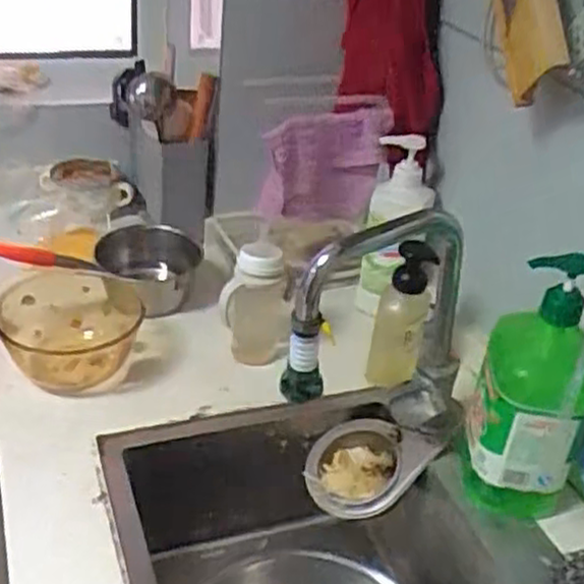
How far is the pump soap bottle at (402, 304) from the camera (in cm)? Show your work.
Edges: (419, 240), (383, 386)
True size ≈ 18.6 cm
Apparent size = √((419 - 383)² + (386 - 240)²) = 150 px
Focal length ≈ 770 px
Depth = focal length · true size / apparent size = 770 · 18.6 / 150 = 95.5 cm
